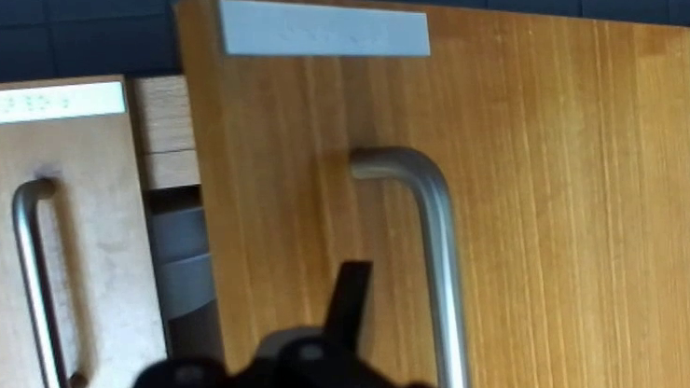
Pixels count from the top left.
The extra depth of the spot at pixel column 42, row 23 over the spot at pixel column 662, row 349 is 300 mm.
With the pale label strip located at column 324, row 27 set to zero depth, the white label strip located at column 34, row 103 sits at 143 mm.
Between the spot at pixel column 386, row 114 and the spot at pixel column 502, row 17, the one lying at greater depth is the spot at pixel column 502, row 17.
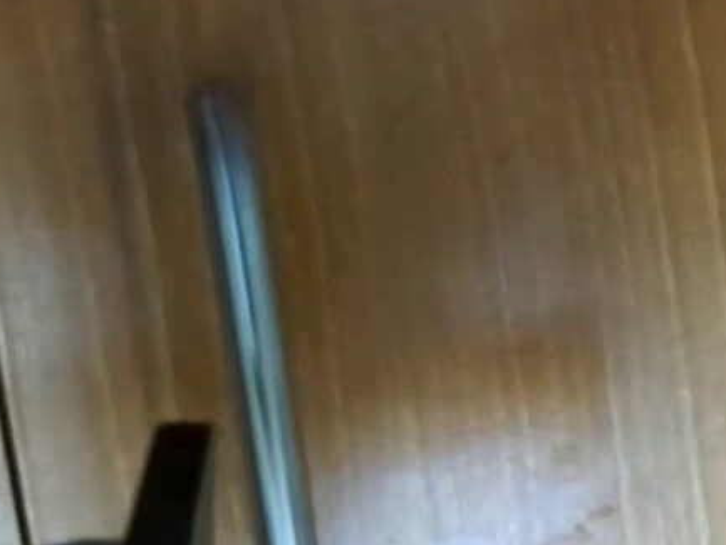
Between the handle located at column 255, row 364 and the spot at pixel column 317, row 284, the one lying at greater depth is the spot at pixel column 317, row 284.
